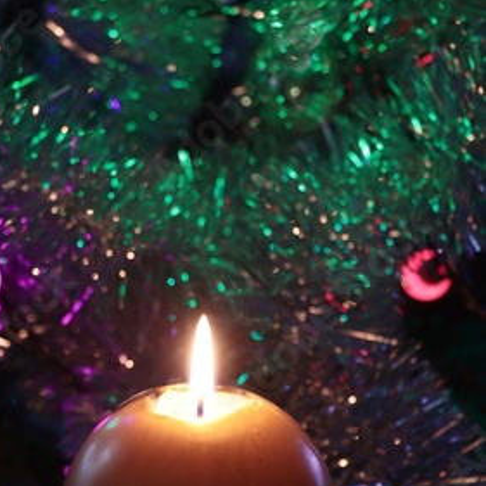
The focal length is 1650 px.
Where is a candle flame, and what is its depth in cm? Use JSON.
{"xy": [203, 372], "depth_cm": 46.6}
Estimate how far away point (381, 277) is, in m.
0.575
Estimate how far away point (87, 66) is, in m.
0.612
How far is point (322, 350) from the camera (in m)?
0.569
